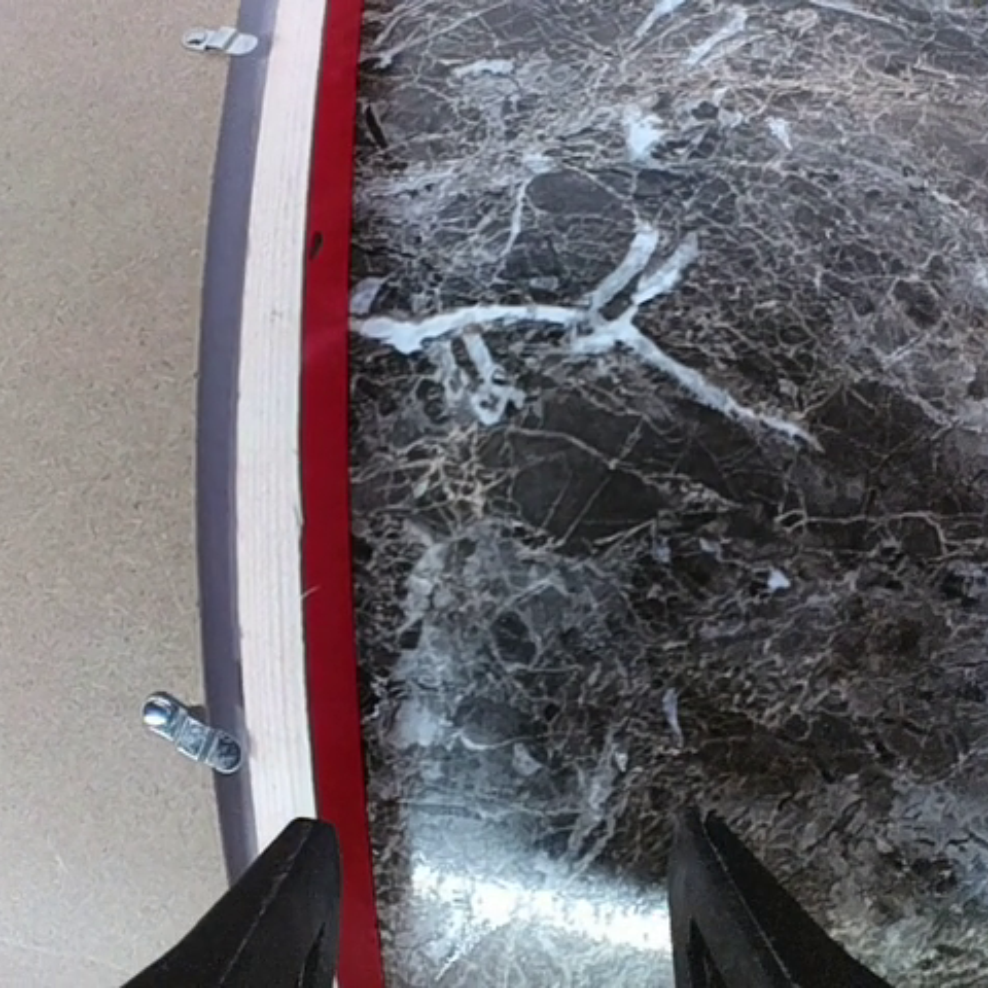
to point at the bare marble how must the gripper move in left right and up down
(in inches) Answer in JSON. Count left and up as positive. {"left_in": -1.9, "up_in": 1.7}
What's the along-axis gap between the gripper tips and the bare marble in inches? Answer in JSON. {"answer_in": 2.3}
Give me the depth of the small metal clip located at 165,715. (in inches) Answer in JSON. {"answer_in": 5.5}
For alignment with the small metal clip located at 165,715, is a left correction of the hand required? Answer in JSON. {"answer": true}
